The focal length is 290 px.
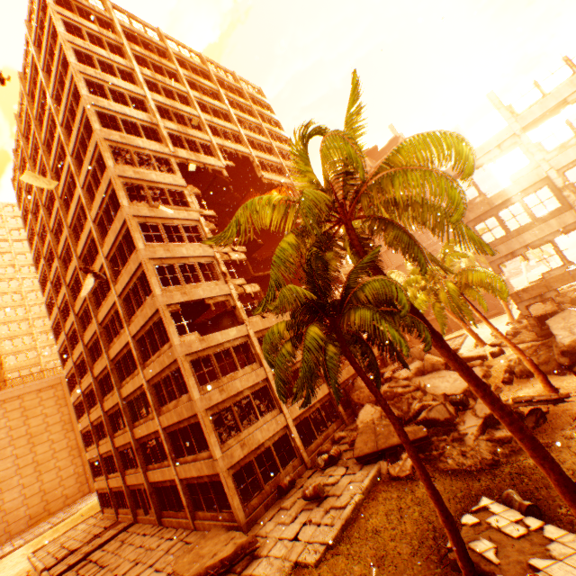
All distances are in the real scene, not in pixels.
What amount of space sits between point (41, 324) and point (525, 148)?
2968 inches

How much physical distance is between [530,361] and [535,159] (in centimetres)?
1171

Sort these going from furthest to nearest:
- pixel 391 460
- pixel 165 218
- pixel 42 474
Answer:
1. pixel 42 474
2. pixel 165 218
3. pixel 391 460

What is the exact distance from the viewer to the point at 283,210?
9016mm

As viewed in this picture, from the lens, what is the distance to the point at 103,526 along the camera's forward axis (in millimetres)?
25516

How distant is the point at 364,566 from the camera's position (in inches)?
340

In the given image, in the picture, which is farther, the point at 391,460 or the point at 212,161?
the point at 212,161

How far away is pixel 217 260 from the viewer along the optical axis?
66.0 feet

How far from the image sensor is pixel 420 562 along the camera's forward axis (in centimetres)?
823

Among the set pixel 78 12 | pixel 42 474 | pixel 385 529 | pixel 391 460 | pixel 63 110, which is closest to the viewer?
pixel 385 529

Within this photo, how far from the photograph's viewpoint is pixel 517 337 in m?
22.6

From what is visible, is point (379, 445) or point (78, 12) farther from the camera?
point (78, 12)

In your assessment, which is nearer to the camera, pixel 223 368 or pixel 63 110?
pixel 63 110

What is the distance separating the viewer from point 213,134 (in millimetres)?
30047

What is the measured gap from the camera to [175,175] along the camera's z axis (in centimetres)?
2144

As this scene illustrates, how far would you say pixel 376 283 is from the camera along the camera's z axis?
6105 millimetres

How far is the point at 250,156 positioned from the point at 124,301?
1976 centimetres

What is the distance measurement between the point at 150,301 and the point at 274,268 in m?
11.4

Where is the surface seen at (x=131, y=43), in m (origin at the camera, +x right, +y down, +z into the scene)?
(-13.91, -21.77, 25.66)

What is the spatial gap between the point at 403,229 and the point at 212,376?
29.1 metres

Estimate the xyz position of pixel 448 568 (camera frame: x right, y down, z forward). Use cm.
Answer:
(435, 760, 780)

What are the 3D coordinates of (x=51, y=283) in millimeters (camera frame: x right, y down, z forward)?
(-24955, -428, 30422)

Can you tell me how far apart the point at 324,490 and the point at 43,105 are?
36.8m
